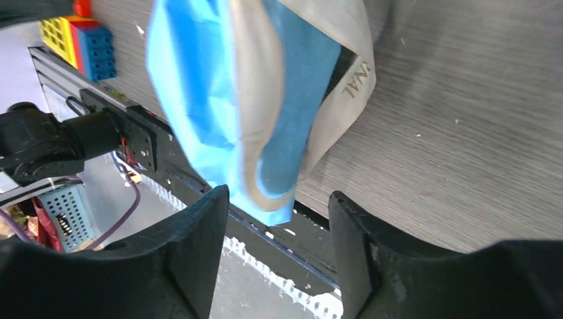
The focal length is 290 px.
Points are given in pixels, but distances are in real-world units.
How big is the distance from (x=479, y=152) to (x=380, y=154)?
0.198 ft

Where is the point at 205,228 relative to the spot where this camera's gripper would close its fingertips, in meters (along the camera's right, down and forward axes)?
(-0.025, 0.007, -0.046)

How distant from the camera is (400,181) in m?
0.208

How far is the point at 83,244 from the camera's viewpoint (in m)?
0.775

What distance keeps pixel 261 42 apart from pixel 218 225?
8.6 cm

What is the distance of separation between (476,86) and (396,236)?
0.123m

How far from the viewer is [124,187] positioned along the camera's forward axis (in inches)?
21.12

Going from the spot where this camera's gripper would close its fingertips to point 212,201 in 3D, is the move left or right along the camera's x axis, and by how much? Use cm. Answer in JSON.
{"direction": "left", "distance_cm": 2.5}

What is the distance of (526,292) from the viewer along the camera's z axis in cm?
3.3

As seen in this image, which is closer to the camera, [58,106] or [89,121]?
[89,121]

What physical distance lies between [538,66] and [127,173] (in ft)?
1.771

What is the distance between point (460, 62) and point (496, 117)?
0.121 feet

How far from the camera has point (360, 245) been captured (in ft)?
0.284

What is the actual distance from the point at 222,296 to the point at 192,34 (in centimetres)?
42.1

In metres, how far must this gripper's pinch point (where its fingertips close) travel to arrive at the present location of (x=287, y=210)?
0.061

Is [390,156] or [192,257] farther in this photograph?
[390,156]

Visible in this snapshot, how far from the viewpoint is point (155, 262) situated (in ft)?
0.210

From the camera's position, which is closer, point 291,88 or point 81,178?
point 291,88

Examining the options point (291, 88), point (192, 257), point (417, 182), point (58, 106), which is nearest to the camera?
point (192, 257)

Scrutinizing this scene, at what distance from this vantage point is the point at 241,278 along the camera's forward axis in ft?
1.319

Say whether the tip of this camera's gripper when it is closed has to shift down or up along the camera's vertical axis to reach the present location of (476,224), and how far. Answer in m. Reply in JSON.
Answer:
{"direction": "down", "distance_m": 0.026}

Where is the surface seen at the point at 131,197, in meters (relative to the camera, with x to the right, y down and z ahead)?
(-0.285, 0.070, 0.537)

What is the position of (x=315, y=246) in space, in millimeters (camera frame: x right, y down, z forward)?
(32, 87, 288)

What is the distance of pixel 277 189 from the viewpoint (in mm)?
186

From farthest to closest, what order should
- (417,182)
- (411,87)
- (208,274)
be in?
(417,182) > (411,87) > (208,274)

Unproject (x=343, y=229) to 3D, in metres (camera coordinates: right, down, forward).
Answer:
(0.023, 0.026, 0.110)

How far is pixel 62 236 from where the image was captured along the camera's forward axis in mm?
716
